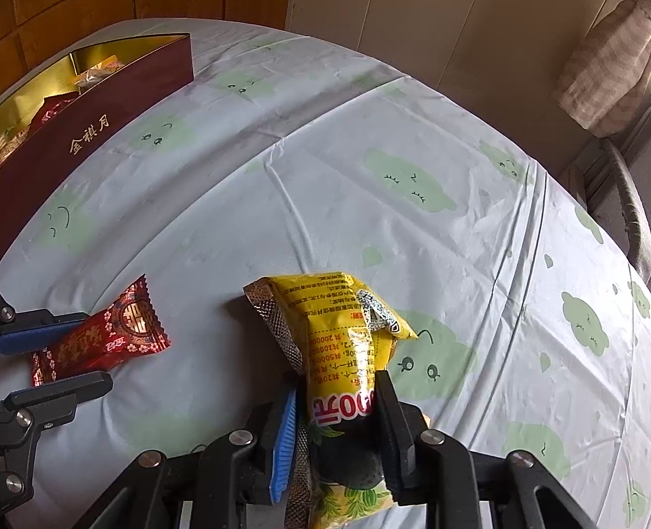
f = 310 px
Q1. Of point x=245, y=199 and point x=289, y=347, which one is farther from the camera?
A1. Of point x=289, y=347 and point x=245, y=199, the one with the larger depth is point x=245, y=199.

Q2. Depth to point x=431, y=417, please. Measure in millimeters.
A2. The distance from the camera to point x=431, y=417 comes out to 126 mm.

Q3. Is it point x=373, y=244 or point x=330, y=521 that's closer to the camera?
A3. Of point x=373, y=244 and point x=330, y=521, the lower depth value goes to point x=330, y=521.

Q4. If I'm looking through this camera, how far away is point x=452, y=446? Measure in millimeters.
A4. Point x=452, y=446 lies at roughly 67 mm from the camera.

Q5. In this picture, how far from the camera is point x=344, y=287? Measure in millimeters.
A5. From the lens, point x=344, y=287 is about 124 mm away.

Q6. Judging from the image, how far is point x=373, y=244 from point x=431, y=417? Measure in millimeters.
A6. In the real scene, point x=373, y=244 and point x=431, y=417 are separated by 98 mm, point to point.

